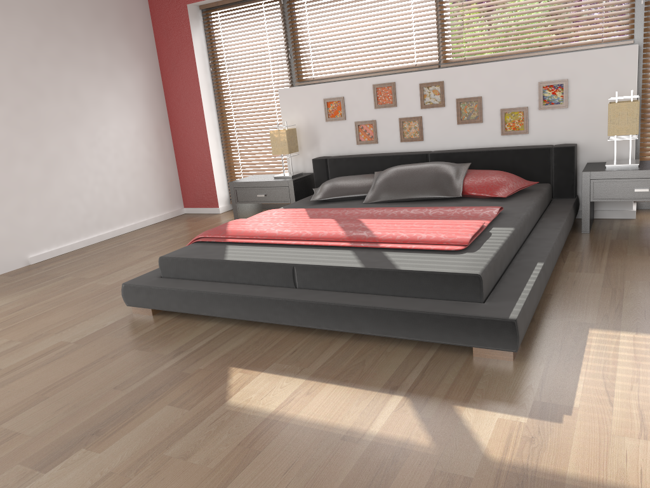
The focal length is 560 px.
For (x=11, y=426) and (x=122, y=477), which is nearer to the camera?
(x=122, y=477)

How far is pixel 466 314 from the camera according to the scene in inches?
88.9

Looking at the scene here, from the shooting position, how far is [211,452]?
6.11 ft

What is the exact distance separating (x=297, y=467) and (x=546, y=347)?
1.18 metres

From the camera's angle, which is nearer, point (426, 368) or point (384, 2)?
point (426, 368)

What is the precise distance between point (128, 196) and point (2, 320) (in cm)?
240

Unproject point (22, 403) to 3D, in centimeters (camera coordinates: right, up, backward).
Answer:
(-126, -66, -234)

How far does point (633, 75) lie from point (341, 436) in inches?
132

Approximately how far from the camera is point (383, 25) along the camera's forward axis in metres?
4.85

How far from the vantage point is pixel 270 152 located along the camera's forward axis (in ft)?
18.9

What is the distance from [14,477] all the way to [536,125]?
153 inches

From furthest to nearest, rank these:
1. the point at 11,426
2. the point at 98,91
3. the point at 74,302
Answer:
the point at 98,91
the point at 74,302
the point at 11,426

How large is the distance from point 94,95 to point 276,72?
171cm

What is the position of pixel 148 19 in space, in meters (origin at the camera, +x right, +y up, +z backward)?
(-1.81, 2.29, -5.75)

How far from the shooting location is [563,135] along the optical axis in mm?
4145

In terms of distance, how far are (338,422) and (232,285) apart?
121 centimetres

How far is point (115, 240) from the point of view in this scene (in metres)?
5.29

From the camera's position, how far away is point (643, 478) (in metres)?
1.53

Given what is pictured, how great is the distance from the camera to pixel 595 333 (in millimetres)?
2385

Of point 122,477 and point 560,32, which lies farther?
point 560,32

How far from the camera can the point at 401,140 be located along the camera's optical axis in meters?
4.75

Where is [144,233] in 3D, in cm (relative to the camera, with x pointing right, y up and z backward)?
(-175, 10, -546)

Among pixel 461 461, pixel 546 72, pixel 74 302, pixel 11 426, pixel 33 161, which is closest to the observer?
pixel 461 461
